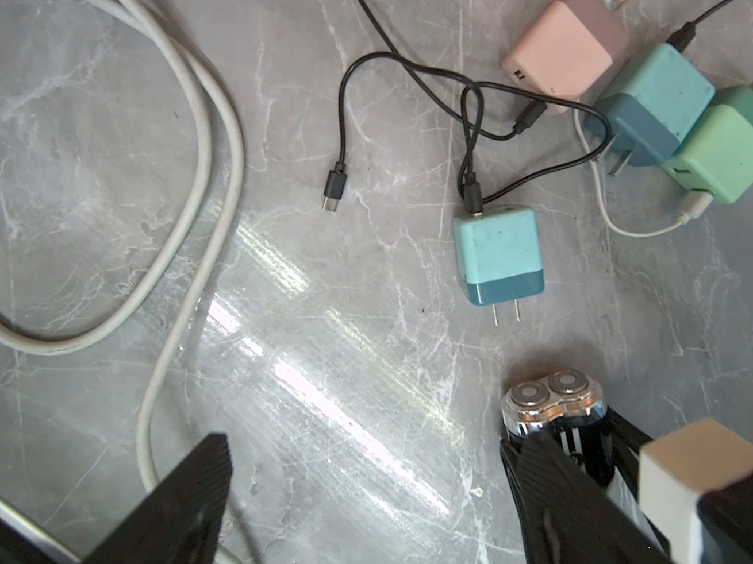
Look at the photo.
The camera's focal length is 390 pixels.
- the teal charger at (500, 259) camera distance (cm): 20
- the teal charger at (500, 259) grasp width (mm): 44
